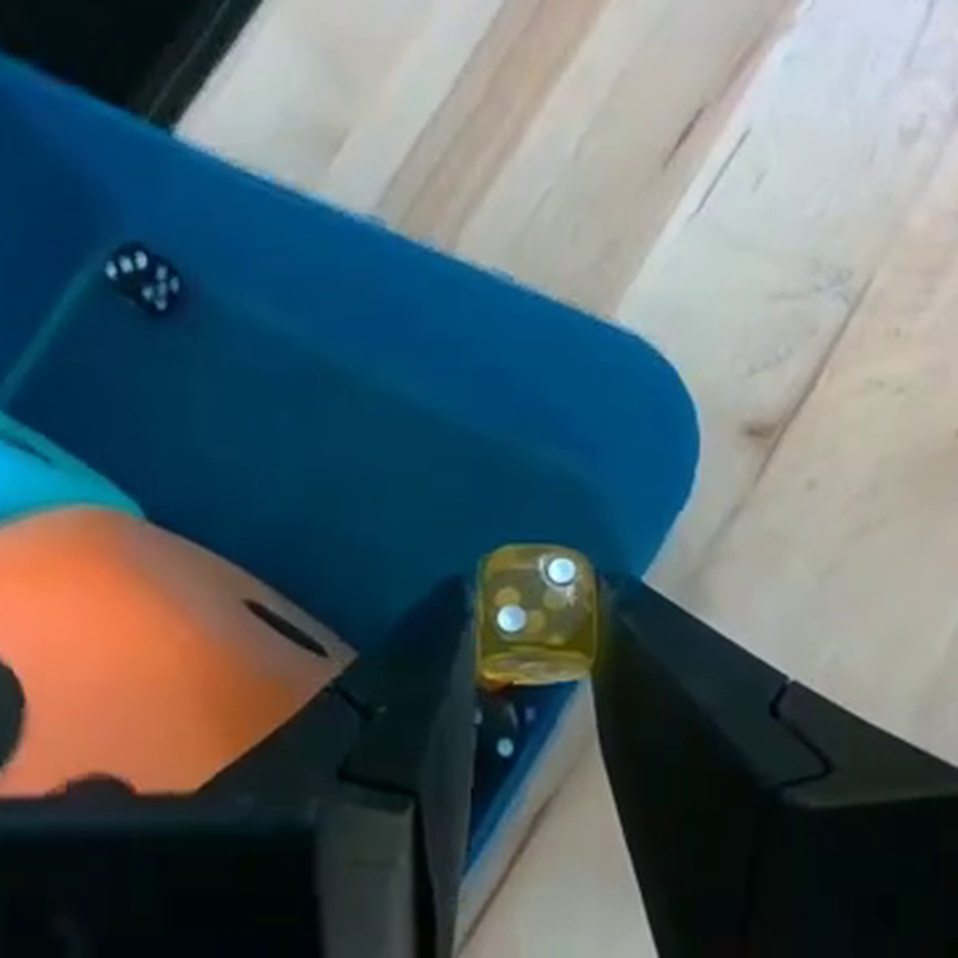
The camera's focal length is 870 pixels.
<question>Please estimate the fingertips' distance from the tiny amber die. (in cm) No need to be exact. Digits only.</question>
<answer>1</answer>
